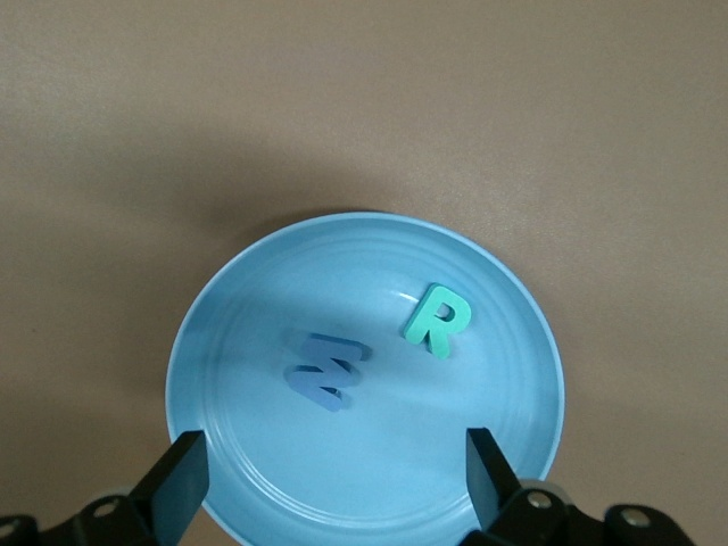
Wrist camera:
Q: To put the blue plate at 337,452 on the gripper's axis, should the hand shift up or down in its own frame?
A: down
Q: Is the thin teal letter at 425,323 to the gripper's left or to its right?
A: right
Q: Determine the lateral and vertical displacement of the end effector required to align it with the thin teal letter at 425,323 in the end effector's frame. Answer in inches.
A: right by 2 in / up by 1 in
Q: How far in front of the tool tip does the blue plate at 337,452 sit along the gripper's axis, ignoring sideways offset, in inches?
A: 3 in
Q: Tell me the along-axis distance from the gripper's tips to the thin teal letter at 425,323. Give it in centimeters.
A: 6 cm
